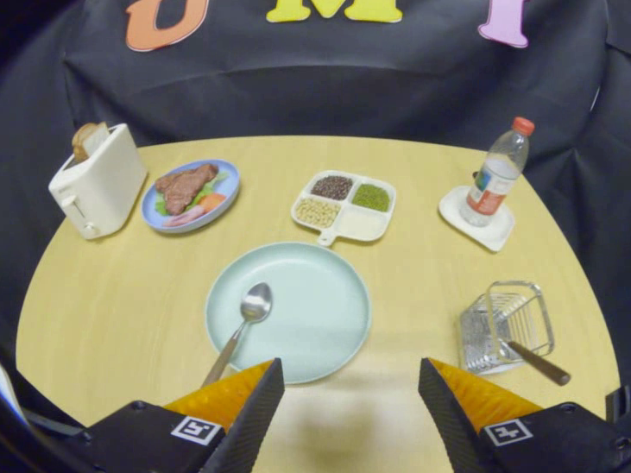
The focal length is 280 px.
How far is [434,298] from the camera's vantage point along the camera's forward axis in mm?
349

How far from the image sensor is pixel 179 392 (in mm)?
257

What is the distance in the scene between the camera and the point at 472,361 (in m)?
0.25

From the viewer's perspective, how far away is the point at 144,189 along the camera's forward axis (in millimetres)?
558

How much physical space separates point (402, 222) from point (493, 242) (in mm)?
164

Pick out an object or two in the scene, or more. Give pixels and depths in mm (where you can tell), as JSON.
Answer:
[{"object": "wire cutlery holder", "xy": [506, 327]}, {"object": "white toaster", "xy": [98, 179]}, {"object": "pale green plate", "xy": [311, 333], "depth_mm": 320}, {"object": "metal spoon", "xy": [242, 320], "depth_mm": 334}, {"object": "dark-handled utensil", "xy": [537, 362]}, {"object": "water bottle", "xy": [495, 178]}]

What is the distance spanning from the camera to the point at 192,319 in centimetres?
33.7

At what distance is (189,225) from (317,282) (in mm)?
238

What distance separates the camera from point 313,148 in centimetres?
64.4

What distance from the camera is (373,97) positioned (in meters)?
0.65

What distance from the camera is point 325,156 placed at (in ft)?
2.01

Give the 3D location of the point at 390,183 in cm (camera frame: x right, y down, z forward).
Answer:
(14.7, -12.3, 53.3)

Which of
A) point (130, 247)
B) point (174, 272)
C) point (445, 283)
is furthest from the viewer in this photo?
point (130, 247)

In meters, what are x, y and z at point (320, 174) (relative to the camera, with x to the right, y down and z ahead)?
(0.008, -0.138, 0.534)

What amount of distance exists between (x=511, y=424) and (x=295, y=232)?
0.41 meters

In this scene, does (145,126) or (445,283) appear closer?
(445,283)

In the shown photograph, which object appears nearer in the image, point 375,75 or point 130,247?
point 130,247

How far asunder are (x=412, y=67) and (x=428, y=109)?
0.497ft
